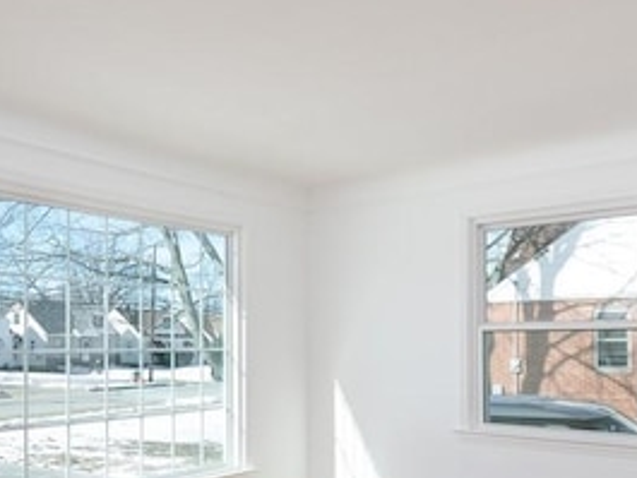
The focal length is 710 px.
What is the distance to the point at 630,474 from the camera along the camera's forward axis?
4032 mm

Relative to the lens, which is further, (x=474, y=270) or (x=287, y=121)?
(x=474, y=270)

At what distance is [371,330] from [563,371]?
1.24 metres

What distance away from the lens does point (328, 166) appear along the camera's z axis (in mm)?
4726

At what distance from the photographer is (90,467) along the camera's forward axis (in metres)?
3.64

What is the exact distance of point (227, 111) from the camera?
3575 mm

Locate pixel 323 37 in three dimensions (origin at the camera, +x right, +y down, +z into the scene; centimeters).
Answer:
(0, -74, 281)

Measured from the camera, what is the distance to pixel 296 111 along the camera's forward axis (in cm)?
362

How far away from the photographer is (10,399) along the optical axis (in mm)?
3293

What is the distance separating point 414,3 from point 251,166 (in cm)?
223

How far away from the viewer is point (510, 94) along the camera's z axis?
11.6 feet

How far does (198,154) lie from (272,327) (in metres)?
1.36

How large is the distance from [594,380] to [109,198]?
295 cm

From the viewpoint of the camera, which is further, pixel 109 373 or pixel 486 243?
pixel 486 243

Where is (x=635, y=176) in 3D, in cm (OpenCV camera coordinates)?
(168, -31, 420)

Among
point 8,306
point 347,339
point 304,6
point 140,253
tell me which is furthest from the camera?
point 347,339

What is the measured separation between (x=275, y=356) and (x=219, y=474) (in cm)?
95

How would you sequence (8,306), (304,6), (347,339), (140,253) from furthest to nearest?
(347,339) → (140,253) → (8,306) → (304,6)

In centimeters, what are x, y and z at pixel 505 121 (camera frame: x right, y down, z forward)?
(93, -58, 393)

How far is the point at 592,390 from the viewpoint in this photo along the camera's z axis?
14.0ft

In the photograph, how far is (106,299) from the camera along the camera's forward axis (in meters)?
3.84

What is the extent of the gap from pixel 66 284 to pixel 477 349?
2.57 meters

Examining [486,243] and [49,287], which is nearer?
[49,287]
